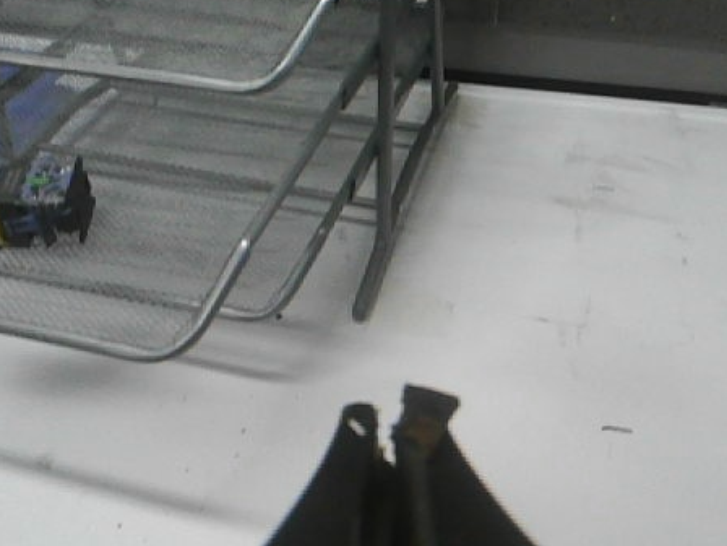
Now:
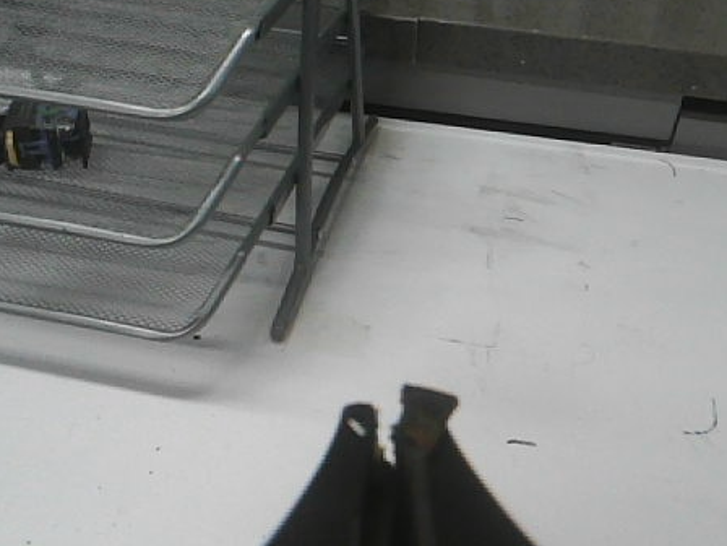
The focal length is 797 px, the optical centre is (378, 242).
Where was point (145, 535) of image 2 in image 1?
[233, 517]
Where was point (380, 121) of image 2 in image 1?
[460, 87]
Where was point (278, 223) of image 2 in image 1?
[358, 197]
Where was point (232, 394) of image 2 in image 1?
[316, 373]
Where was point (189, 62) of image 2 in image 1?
[266, 32]
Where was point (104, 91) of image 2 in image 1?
[183, 65]
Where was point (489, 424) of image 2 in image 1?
[581, 409]
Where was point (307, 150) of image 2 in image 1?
[387, 119]
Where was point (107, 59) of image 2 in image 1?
[185, 34]
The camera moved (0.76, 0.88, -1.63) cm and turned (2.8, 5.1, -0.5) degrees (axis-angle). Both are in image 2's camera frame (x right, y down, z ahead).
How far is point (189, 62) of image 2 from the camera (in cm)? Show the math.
In image 1: (266, 32)
Lens distortion: small
Without the rotation = (266, 32) rotated by (-2.8, -5.1, 0.5) degrees = (196, 69)
Disparity in x = 196 - 189 = 7 px, too small to triangulate
Depth by eye ~ 42.4 cm
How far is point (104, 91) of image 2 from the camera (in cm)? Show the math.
In image 1: (183, 65)
Lens distortion: small
Without the rotation = (183, 65) rotated by (-2.8, -5.1, 0.5) degrees = (110, 99)
Disparity in y = 99 - 91 = 8 px, too small to triangulate
Depth by eye ~ 39.4 cm
